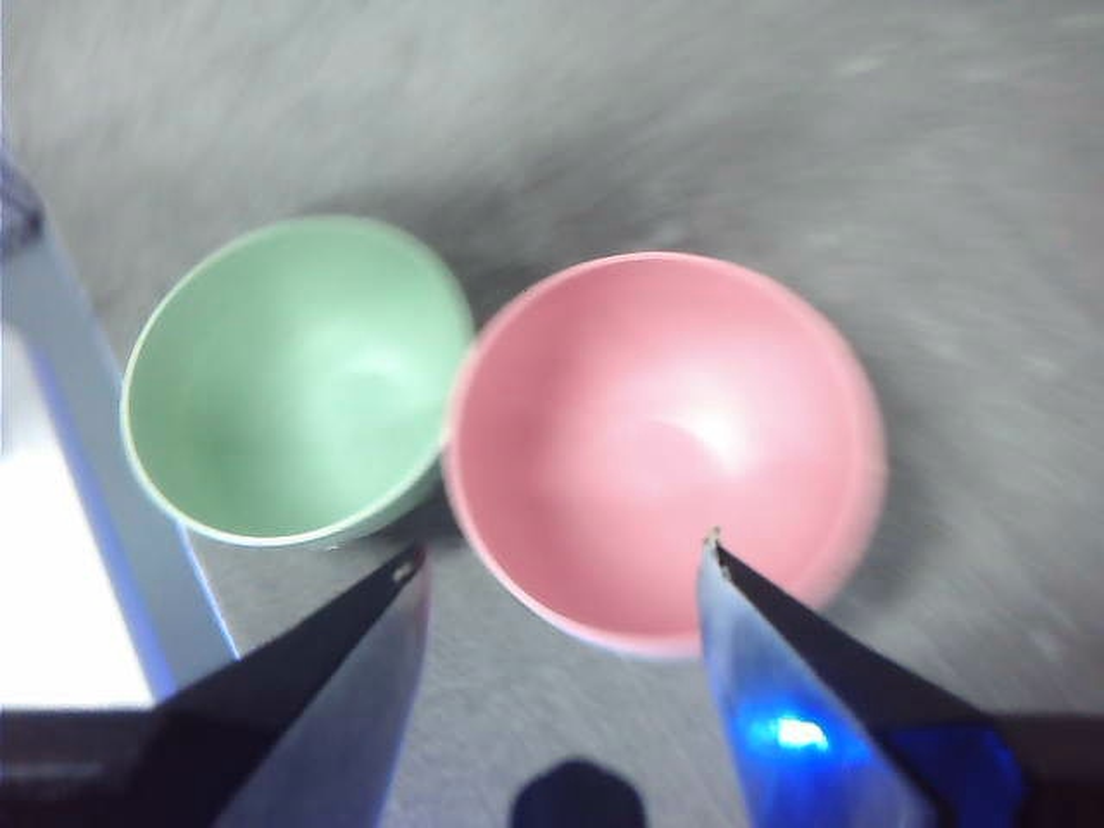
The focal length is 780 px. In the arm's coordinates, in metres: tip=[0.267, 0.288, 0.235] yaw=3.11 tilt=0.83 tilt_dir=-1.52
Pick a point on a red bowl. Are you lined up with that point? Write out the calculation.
Red bowl: pixel (663, 440)
Going straight down, the gripper lands at: (599, 699)
Error right in the image: about 0.030 m
Error up in the image: about 0.106 m
Image right, in the arm's axes = (cos(yaw), sin(yaw)) = (cos(3.11), sin(3.11)) = (-1.000, 0.032)
Image up, in the arm's axes = (-sin(yaw), cos(yaw)) = (-0.032, -1.000)
Move = error right * image right + error up * image up = 0.030 * (-1.000, 0.032) + 0.106 * (-0.032, -1.000) = (-0.033, -0.105) m
New position = tip + move = (0.267, 0.288) + (-0.033, -0.105) = (0.234, 0.183) m
Distance to move = sqrt((-0.033)^2 + (-0.105)^2) = 0.110 m
Lined up (within 0.02 m)? 0.110 >= 0.02, so no
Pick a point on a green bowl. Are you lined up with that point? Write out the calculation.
Green bowl: pixel (295, 373)
Going straight down, the gripper lands at: (599, 699)
Error right in the image: about -0.151 m
Error up in the image: about 0.152 m
Image right, in the arm's axes = (cos(yaw), sin(yaw)) = (cos(3.11), sin(3.11)) = (-1.000, 0.032)
Image up, in the arm's axes = (-sin(yaw), cos(yaw)) = (-0.032, -1.000)
Move = error right * image right + error up * image up = -0.151 * (-1.000, 0.032) + 0.152 * (-0.032, -1.000) = (0.146, -0.157) m
New position = tip + move = (0.267, 0.288) + (0.146, -0.157) = (0.413, 0.131) m
Distance to move = sqrt(0.146^2 + (-0.157)^2) = 0.214 m
Lined up (within 0.02 m)? 0.214 >= 0.02, so no
